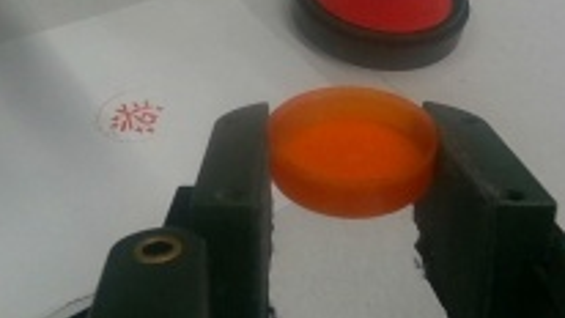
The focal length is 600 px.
what is distance of the spot at [327, 75] to the camera
(in cm) Use a full sentence.
Answer:
Measured from the camera, the spot at [327, 75] is 21.2 centimetres away.
what is distance of the spot at [374, 72] to the camera
(in cm) Use a full sentence.
Answer:
Measured from the camera, the spot at [374, 72] is 21.5 centimetres away.
what is distance of the spot at [541, 97] to the camera
(in cm) Use a full sentence.
Answer:
Measured from the camera, the spot at [541, 97] is 21.2 centimetres away.
what is distance of the spot at [122, 86] to the camera
(in cm) Use a full sentence.
Answer:
Measured from the camera, the spot at [122, 86] is 20.2 centimetres away.
